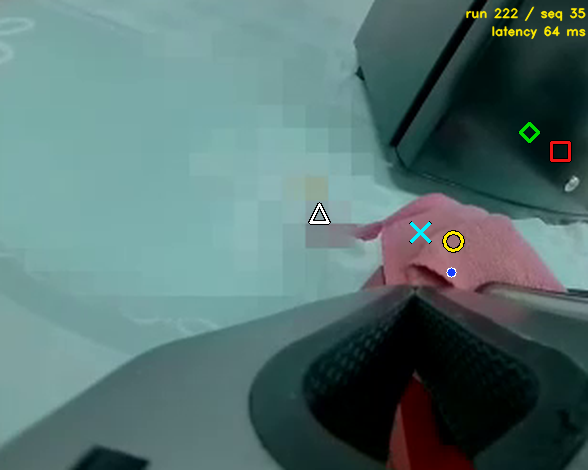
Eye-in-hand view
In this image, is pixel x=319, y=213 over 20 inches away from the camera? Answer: nope
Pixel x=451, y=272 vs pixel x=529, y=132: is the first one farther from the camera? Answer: nope
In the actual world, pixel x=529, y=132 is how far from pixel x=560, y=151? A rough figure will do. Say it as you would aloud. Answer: two inches
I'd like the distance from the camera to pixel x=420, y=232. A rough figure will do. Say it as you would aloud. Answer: five inches
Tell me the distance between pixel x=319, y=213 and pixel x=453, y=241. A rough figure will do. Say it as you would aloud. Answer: five inches
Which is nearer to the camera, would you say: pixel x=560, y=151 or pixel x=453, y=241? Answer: pixel x=453, y=241
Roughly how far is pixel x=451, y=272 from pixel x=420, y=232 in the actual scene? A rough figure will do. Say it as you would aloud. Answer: one inch
